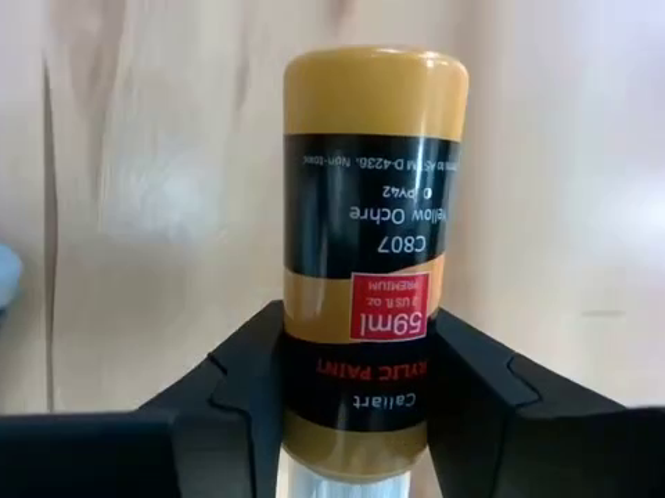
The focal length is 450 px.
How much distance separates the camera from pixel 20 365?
0.439 feet

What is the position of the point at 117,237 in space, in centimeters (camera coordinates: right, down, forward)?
(-6.6, -0.4, 13.4)

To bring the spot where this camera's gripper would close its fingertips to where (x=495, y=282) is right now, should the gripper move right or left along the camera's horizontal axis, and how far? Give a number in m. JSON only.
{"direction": "right", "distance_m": 0.049}

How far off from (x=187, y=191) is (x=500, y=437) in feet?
0.356

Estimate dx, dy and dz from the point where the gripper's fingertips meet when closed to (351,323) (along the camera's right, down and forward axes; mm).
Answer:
(-3, -4, -29)

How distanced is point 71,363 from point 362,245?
11.0cm

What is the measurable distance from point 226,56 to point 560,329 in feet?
0.469

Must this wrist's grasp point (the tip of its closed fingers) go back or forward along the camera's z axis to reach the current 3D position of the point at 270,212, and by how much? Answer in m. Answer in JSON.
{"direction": "forward", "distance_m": 0.031}

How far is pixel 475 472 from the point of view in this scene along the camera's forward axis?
0.235ft

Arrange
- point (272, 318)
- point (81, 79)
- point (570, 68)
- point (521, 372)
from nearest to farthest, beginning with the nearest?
point (521, 372) < point (272, 318) < point (81, 79) < point (570, 68)

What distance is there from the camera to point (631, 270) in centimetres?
16.1

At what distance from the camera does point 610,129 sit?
6.08 inches

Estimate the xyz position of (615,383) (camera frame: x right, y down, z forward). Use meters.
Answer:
(0.101, 0.048, 0.165)

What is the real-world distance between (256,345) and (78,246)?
8.5 cm

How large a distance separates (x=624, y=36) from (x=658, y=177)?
4.9 centimetres

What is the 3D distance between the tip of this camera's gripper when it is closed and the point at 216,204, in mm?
59

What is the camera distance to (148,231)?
0.136m

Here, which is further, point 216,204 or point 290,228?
point 216,204

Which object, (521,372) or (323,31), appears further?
(323,31)

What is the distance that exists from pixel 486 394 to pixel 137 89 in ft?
0.406

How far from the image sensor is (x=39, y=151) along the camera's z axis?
0.129 metres

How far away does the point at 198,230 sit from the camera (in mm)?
138

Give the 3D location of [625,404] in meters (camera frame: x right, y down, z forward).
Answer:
(0.106, 0.056, 0.167)

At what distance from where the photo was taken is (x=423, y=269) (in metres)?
0.082

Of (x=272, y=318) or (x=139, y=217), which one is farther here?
(x=139, y=217)

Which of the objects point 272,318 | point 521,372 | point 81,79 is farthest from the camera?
point 81,79

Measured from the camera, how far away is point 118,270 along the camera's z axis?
0.136 meters
